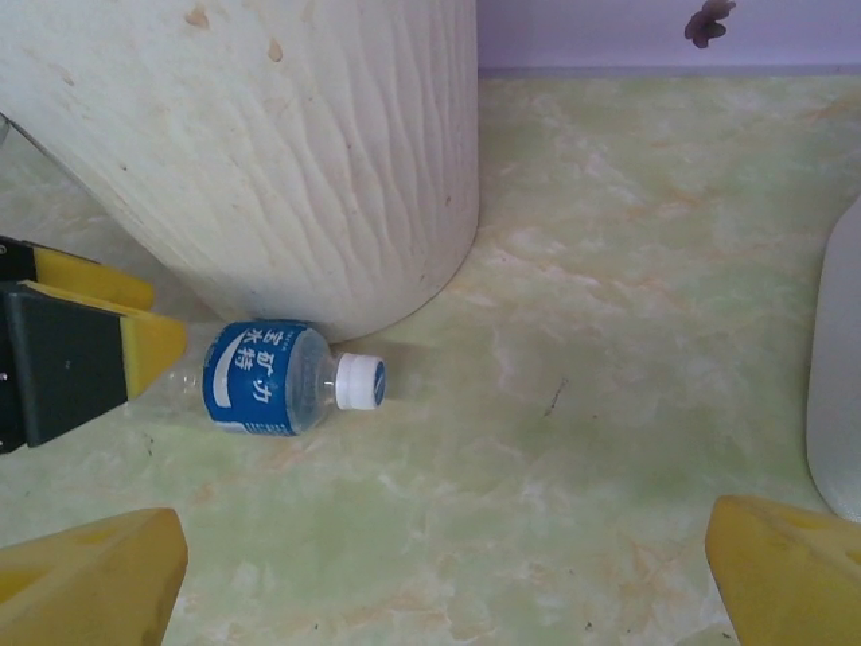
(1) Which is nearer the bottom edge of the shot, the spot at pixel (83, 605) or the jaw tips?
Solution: the spot at pixel (83, 605)
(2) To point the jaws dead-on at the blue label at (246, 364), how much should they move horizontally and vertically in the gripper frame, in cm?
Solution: left 9.8 cm / down 5.9 cm
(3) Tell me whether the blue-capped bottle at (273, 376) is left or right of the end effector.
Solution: left
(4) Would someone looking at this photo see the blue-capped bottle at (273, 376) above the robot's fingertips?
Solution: yes
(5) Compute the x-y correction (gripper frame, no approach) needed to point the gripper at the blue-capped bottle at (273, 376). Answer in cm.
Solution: left 8.3 cm / down 6.3 cm
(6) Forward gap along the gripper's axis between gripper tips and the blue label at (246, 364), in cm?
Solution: 16.6 cm
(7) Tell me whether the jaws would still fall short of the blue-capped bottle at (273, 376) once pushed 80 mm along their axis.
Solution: yes
